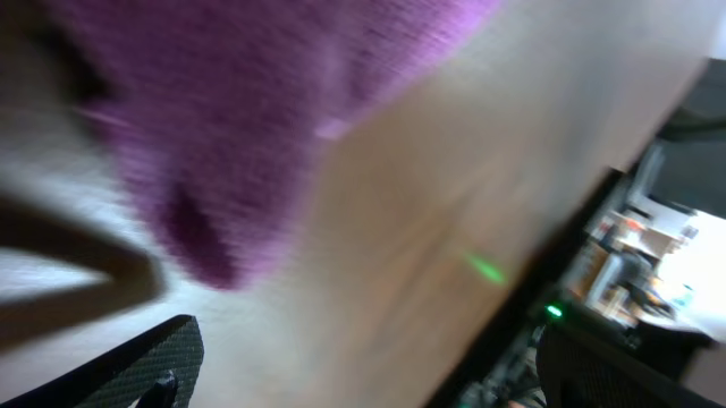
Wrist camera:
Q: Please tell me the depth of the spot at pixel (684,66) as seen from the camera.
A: 0.481 m
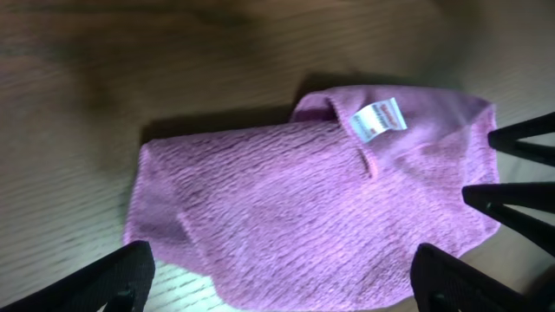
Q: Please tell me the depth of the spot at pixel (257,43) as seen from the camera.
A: 0.175 m
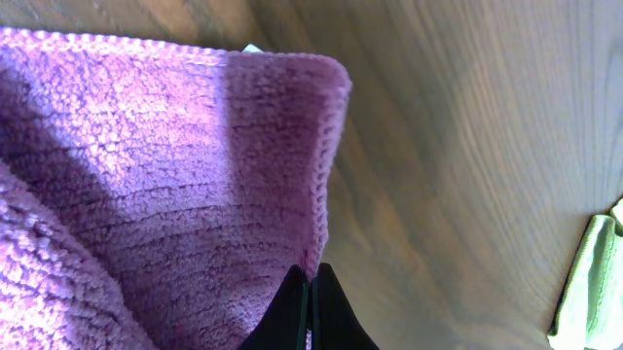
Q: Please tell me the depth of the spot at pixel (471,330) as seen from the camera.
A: 0.235 m
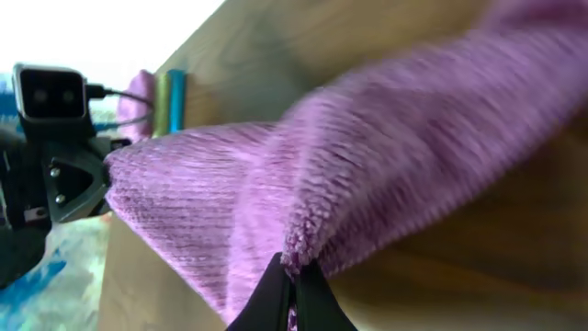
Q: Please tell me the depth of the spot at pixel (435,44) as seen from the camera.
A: 0.185 m
